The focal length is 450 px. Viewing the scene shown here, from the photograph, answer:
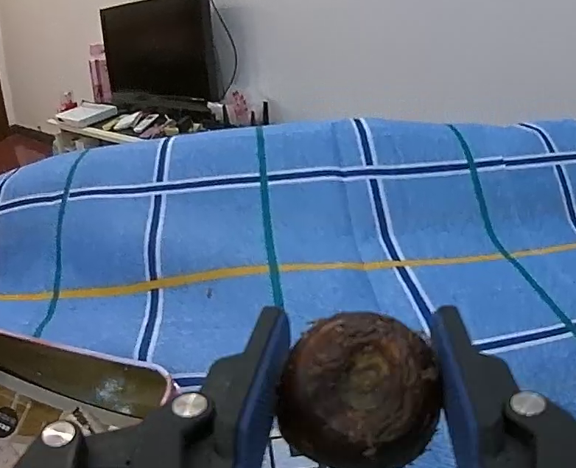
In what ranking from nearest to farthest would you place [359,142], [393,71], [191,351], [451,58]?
1. [191,351]
2. [359,142]
3. [451,58]
4. [393,71]

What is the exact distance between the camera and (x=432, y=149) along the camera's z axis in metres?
0.32

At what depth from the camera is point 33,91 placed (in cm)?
303.9

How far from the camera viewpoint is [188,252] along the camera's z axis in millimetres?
286

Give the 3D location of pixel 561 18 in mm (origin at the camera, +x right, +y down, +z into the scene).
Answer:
(721, -582, 946)

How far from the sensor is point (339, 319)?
0.342 ft

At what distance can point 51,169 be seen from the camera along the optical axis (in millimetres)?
337

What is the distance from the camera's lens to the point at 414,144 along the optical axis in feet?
1.07

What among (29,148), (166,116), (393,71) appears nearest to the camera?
(393,71)

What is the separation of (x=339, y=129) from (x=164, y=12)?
63.72 inches

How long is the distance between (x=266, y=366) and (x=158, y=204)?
23.6 cm

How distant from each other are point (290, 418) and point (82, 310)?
0.711ft

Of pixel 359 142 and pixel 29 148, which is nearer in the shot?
pixel 359 142

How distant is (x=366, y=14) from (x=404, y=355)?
1.42 m

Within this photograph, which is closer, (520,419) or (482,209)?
(520,419)

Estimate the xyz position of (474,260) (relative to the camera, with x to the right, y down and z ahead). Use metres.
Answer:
(0.120, 0.018, 0.275)

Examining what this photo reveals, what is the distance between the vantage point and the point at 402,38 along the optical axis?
1263mm

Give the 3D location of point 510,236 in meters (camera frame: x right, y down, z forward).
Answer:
(0.158, 0.003, 0.294)

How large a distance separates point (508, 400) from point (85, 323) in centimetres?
25.0

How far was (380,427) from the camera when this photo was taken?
0.09m

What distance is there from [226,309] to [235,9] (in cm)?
162.3

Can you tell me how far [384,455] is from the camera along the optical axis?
0.09 metres

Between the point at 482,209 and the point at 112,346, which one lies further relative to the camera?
the point at 482,209
